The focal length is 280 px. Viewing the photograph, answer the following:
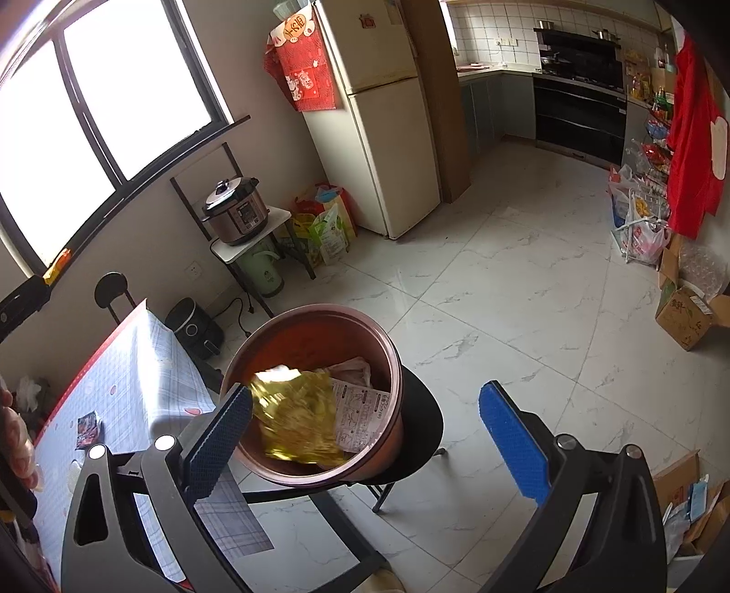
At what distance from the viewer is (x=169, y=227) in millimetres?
1196

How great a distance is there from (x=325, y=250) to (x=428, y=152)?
32.75 inches

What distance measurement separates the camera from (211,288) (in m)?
1.53

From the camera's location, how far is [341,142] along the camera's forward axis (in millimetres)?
1249

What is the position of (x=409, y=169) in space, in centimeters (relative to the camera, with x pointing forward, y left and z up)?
(138.4, -24.8, 72.1)

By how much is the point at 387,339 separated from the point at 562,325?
103.5 cm

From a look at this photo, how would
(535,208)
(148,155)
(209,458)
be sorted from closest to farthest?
(209,458) < (148,155) < (535,208)

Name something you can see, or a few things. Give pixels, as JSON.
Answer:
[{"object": "white printed packet", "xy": [360, 418]}, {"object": "small dark wrapper", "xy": [89, 431]}]

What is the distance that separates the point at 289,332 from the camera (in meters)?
0.43

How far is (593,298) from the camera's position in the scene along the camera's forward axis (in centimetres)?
99.6

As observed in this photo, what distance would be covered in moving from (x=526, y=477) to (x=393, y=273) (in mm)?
1394

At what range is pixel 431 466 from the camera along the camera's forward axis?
80.3 cm

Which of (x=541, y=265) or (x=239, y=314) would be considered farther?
(x=239, y=314)

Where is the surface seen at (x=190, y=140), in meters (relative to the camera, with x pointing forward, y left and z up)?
(1.157, 0.966, 0.912)

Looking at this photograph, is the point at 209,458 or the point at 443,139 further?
the point at 443,139

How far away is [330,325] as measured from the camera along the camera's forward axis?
1.392 feet

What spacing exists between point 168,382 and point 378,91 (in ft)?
4.35

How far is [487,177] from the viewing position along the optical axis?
72.62 inches
